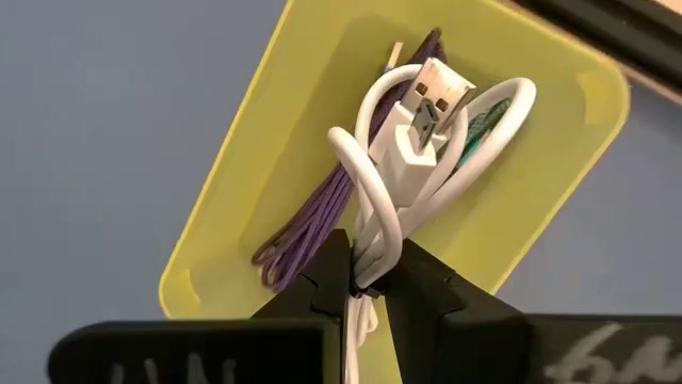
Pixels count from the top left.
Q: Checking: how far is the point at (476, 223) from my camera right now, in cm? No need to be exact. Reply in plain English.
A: From the lens, the point at (476, 223) is about 18 centimeters away.
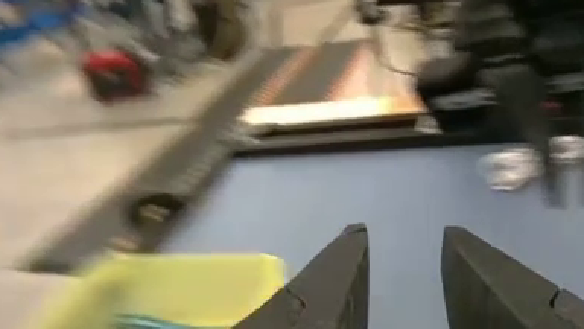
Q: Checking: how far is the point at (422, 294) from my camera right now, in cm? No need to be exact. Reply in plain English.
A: From the lens, the point at (422, 294) is about 41 centimeters away.
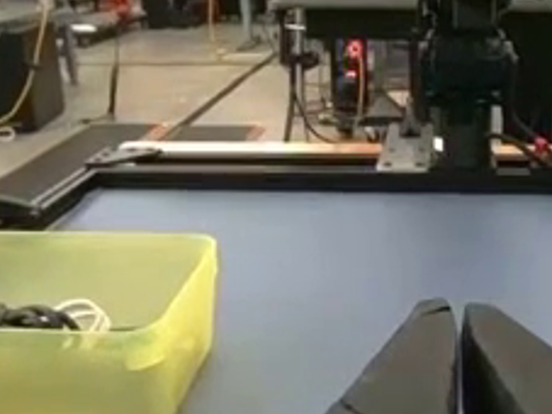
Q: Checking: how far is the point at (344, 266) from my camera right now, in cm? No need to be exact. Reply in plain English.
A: From the lens, the point at (344, 266) is about 55 centimeters away.
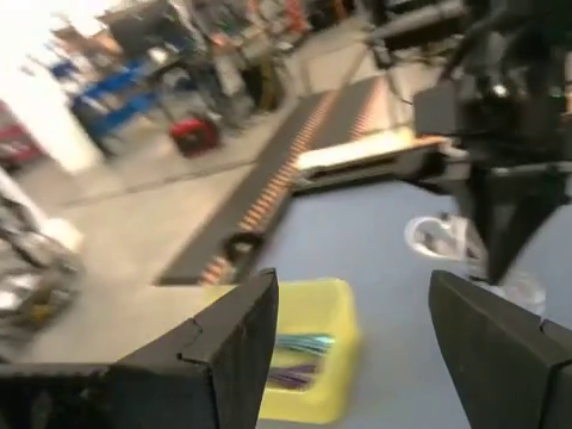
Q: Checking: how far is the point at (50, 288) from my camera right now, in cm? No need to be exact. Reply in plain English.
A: From the lens, the point at (50, 288) is about 291 centimeters away.
